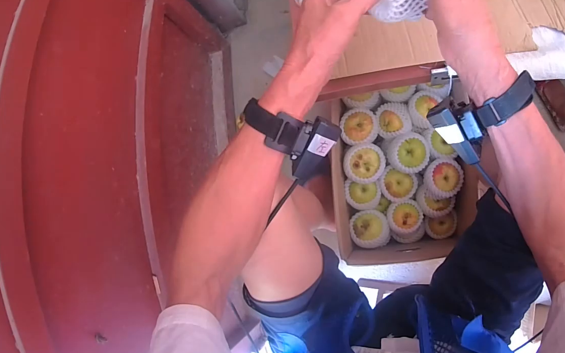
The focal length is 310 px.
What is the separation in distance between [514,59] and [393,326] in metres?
0.482

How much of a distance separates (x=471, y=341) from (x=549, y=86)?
779 mm

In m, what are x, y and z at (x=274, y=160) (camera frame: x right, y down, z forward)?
(-0.008, -0.016, 0.309)

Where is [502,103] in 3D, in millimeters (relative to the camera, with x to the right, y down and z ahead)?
(198, -66, 227)

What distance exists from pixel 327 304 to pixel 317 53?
34.0 centimetres

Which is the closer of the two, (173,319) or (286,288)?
(173,319)

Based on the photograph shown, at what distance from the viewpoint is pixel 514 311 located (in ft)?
1.028

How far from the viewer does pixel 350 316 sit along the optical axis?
0.424 meters

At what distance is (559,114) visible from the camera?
59.4cm

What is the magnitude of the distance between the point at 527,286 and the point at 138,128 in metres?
0.689

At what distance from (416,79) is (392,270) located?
552 millimetres

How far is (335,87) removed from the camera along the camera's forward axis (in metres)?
0.437

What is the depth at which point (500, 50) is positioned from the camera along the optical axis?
0.216 metres

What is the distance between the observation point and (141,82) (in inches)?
22.09

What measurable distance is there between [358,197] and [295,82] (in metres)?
0.423

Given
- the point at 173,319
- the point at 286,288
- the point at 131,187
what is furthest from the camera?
the point at 131,187

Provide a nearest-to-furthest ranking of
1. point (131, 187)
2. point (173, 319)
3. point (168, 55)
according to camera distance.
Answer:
point (173, 319), point (131, 187), point (168, 55)

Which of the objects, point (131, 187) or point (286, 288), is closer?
point (286, 288)

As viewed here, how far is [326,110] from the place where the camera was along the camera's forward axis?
59.1 cm

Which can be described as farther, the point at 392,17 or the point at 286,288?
the point at 286,288

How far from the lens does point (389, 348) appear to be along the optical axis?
14.92 inches

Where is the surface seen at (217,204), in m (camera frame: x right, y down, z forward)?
(-0.065, 0.027, 0.303)

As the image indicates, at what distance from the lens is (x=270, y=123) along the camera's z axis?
0.290m
